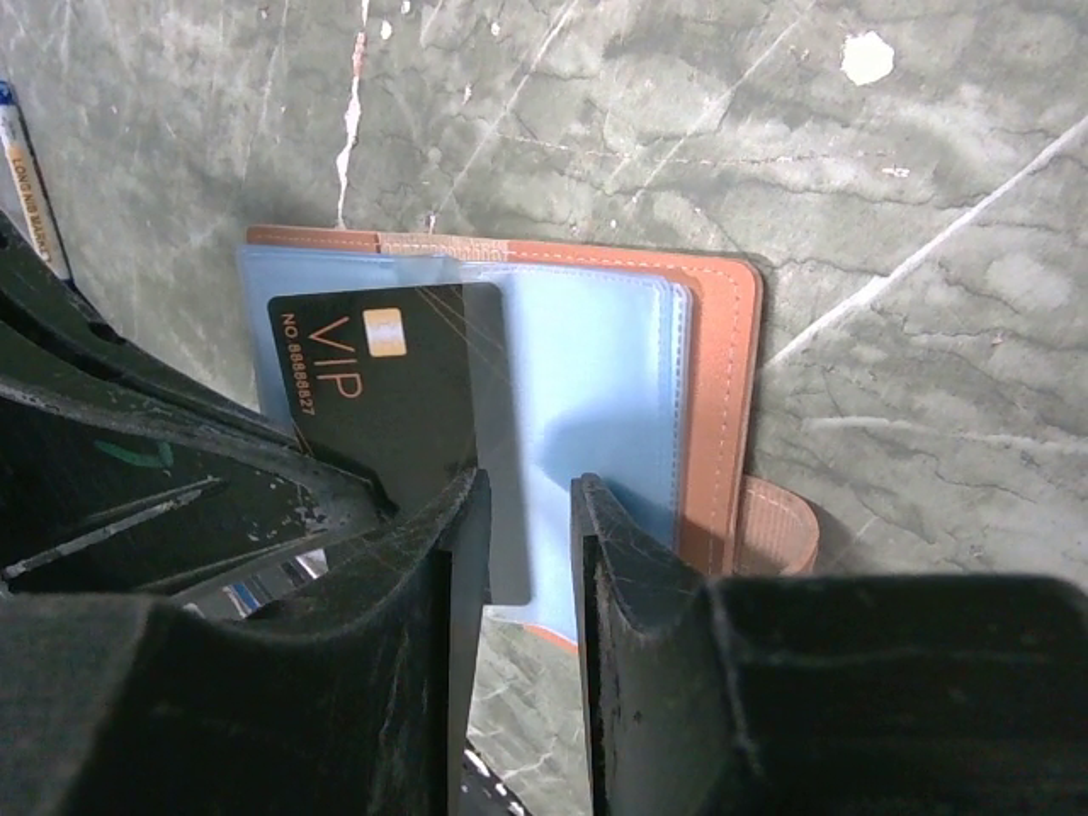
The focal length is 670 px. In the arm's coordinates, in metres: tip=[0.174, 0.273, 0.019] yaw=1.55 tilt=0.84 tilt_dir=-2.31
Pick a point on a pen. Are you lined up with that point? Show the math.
Pen: pixel (31, 213)
Where the gripper would land if lowered straight down: (556, 471)
Offset right in the picture ≈ -0.346 m
Offset up in the picture ≈ 0.036 m
Picture right, in the arm's axes = (cos(yaw), sin(yaw)) = (cos(1.55), sin(1.55)) = (0.021, 1.000)
Picture up, in the arm's axes = (-sin(yaw), cos(yaw)) = (-1.000, 0.021)
Move = offset right × picture right + offset up × picture up = -0.346 × (0.021, 1.000) + 0.036 × (-1.000, 0.021) = (-0.043, -0.345) m
Target = tip + move = (0.174, 0.273) + (-0.043, -0.345) = (0.131, -0.072) m
Distance to move = √((-0.043)² + (-0.345)²) = 0.348 m
Lined up (within 0.02 m)? 0.348 ≥ 0.02, so no
